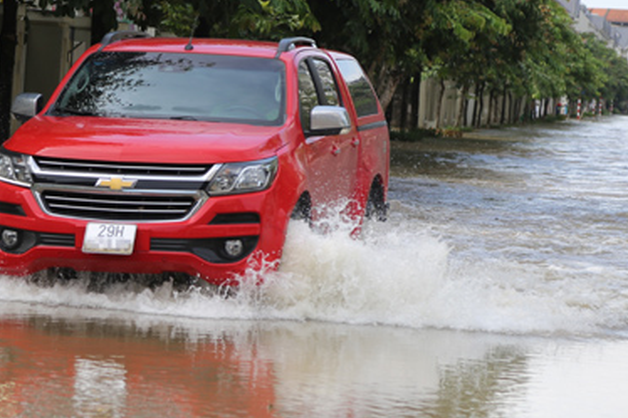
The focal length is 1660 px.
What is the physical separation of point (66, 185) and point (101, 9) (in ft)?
38.4

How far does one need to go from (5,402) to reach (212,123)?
4.18 meters

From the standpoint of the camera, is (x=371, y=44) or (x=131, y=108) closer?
(x=131, y=108)

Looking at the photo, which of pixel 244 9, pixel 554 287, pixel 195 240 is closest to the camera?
pixel 195 240

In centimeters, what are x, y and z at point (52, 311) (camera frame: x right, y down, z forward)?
(-150, 59, 956)

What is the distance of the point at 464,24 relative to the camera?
36.5m

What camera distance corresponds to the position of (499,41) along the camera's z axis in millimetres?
49039

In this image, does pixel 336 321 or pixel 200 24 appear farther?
pixel 200 24

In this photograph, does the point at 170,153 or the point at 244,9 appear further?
the point at 244,9

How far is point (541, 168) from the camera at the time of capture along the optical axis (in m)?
37.8

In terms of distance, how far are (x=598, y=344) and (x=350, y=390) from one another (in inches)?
99.8

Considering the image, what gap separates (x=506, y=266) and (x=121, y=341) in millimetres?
6242

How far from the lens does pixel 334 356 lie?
8.53m

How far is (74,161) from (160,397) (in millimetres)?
3072

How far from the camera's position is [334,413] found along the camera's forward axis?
6.95m

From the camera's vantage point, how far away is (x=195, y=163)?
9.80 meters

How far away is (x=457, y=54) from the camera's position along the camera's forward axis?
148ft

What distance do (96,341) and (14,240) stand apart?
1611 millimetres

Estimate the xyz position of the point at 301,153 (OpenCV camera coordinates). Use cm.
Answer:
(-8, -36, 1076)

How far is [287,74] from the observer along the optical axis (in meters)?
11.4

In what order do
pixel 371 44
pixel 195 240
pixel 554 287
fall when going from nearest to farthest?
1. pixel 195 240
2. pixel 554 287
3. pixel 371 44

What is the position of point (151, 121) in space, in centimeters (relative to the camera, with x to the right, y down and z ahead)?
(-104, -56, 1064)

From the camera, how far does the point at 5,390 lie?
7.01 metres
